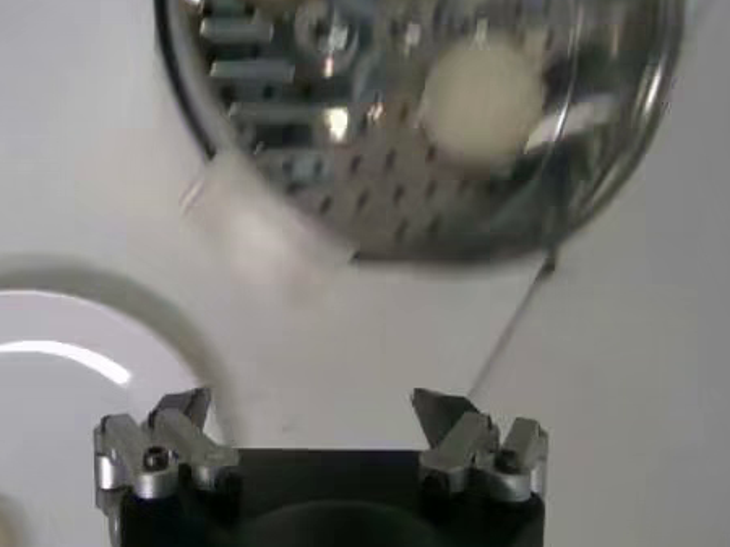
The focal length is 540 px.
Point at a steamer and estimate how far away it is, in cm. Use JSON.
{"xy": [414, 200], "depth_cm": 34.7}
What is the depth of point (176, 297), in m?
0.45
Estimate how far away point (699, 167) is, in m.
0.61
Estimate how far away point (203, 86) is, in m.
0.30
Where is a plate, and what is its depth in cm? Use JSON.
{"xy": [7, 395], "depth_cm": 41.1}
